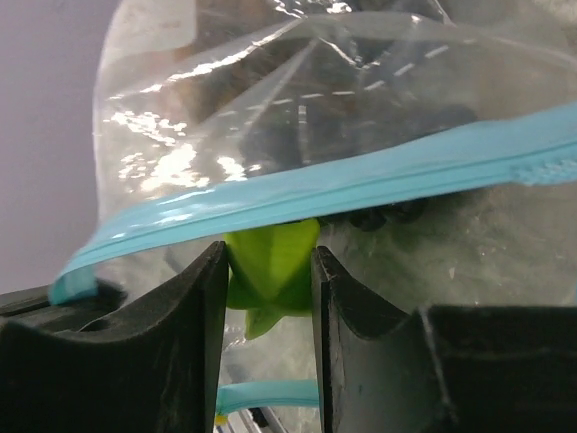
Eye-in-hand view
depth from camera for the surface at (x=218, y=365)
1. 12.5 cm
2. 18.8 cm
1
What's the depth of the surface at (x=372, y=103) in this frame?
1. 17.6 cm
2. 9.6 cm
1
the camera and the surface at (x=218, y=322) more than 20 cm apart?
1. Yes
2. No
2
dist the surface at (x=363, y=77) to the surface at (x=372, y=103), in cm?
1.5 cm.
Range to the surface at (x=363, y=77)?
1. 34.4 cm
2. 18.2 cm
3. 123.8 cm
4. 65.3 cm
2
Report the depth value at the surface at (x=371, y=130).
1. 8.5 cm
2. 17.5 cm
2
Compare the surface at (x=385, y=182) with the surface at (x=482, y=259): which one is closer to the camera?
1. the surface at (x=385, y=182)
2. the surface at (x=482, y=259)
1
